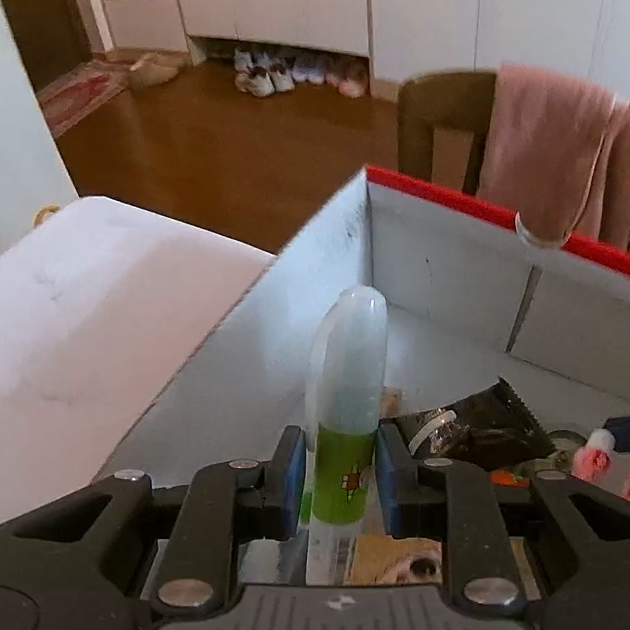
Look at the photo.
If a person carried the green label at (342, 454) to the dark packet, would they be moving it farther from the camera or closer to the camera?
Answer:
farther
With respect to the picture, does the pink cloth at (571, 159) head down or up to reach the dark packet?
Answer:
down
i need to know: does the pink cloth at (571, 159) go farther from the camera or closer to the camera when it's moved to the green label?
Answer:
closer
